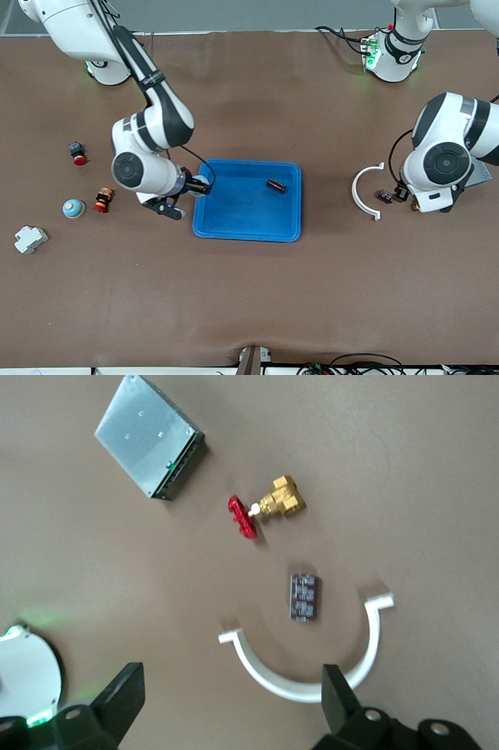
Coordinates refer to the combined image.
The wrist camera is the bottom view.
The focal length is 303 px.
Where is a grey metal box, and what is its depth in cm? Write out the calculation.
Location: (150, 435)
Edges: (111, 401), (182, 471)
Size in pixels = √((182 − 111)² + (471 − 401)²) = 100 px
Physical size ≈ 13.0 cm
Distance from the camera = focal length × physical size ÷ size in pixels = 303 × 13.0 ÷ 100 = 39.4 cm
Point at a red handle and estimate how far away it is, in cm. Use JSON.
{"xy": [242, 518], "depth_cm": 31.4}
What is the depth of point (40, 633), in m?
0.542
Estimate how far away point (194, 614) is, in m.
0.403
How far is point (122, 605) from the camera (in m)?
0.454
